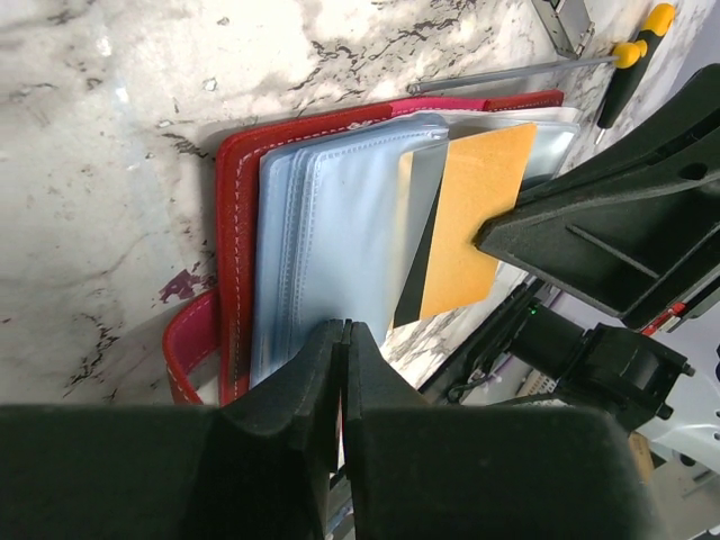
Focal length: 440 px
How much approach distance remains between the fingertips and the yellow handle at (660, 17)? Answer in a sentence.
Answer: Only counting the approach direction, the yellow handle at (660, 17) is forward of the fingertip plane by 21.5 cm.
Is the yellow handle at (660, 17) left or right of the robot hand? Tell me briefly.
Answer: The yellow handle at (660, 17) lies to the gripper's right.
